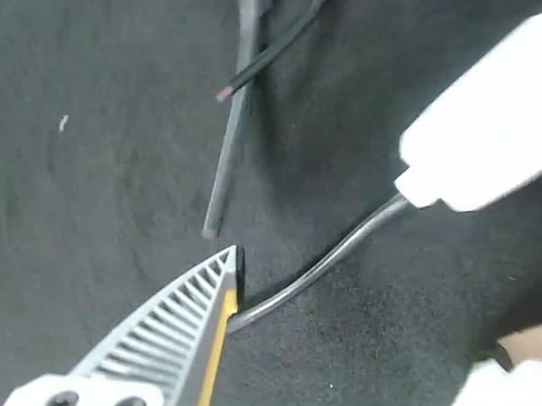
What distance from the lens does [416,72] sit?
0.417 feet

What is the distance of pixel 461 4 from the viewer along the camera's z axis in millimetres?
118

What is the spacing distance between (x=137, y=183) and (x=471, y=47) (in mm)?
125

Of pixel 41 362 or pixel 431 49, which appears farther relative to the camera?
pixel 41 362

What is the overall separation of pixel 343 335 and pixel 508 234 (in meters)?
0.071

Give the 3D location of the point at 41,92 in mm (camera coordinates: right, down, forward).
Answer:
(-88, -43, 156)

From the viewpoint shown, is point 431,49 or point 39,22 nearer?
point 431,49

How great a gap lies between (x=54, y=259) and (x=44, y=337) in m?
0.048

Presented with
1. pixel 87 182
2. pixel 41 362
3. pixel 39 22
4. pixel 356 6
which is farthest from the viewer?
pixel 41 362

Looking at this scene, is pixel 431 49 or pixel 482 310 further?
pixel 482 310

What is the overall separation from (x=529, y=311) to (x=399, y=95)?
0.090 metres

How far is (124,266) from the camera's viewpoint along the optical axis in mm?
179

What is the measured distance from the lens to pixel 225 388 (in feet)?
0.621

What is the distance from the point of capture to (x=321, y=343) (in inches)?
6.69

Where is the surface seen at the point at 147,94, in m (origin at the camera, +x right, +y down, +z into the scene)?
(-0.045, -0.039, 0.147)

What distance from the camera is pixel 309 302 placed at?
6.47 inches

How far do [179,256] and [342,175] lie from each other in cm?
7.6

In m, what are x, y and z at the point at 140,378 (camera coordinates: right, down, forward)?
(-0.025, 0.034, 0.080)

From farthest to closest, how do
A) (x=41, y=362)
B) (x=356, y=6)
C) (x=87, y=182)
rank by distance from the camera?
(x=41, y=362) → (x=87, y=182) → (x=356, y=6)

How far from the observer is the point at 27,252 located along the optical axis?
18.6 cm

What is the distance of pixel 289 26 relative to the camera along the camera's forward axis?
0.129m

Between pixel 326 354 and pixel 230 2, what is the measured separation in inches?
5.42

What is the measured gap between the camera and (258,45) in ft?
0.437
